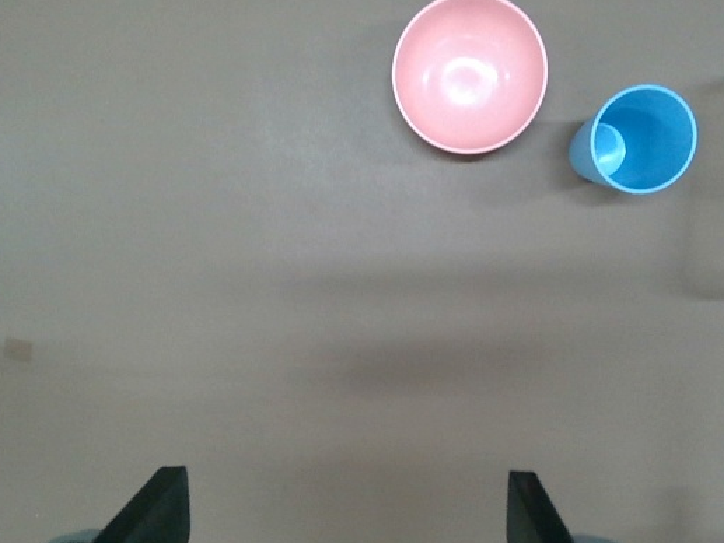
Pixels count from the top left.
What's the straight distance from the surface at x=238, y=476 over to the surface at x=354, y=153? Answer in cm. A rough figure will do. ~37 centimeters.
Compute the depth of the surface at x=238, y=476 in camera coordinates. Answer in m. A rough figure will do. ~0.59 meters.
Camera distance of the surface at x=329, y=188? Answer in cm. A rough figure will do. ~54 centimeters.
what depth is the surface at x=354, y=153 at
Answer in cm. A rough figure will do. ~54 centimeters.
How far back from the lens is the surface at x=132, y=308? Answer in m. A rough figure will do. ~0.57 meters.
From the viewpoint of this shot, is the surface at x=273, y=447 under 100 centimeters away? Yep.
